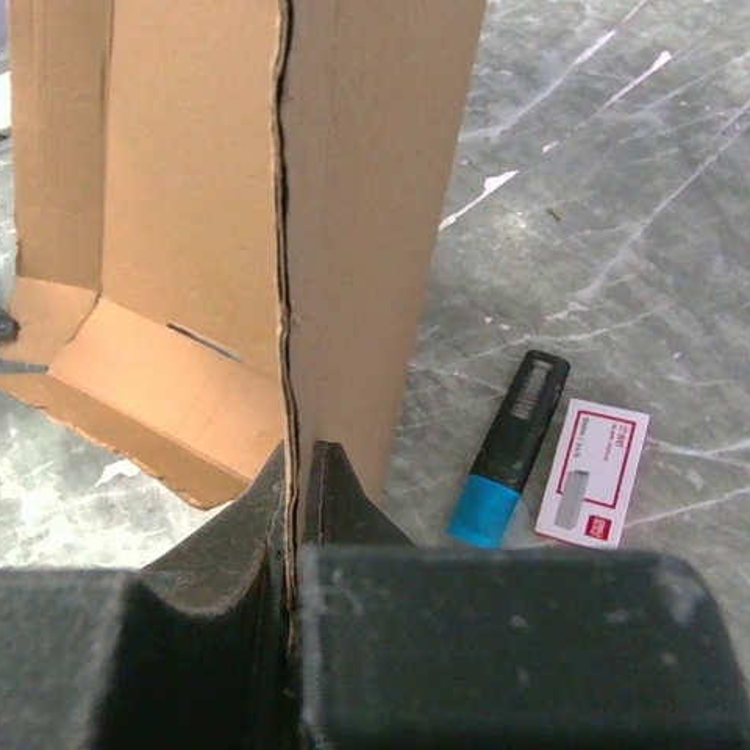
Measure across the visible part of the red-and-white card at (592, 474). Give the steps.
Real span ≈ 3.6 cm
Opposite edges: (553, 465), (633, 484)
Span in the image = √((633 − 553)² + (484 − 465)²) = 82 px
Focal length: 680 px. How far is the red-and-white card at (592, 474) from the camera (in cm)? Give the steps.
Distance from the camera = focal length × real span / span in the image = 680 × 3.6 / 82 = 29.9 cm
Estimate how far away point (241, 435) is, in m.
0.41
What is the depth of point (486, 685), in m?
0.03
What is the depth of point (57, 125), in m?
0.39
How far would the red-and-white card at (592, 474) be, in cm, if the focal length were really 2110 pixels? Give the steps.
Distance from the camera = focal length × real span / span in the image = 2110 × 3.6 / 82 = 92.6 cm
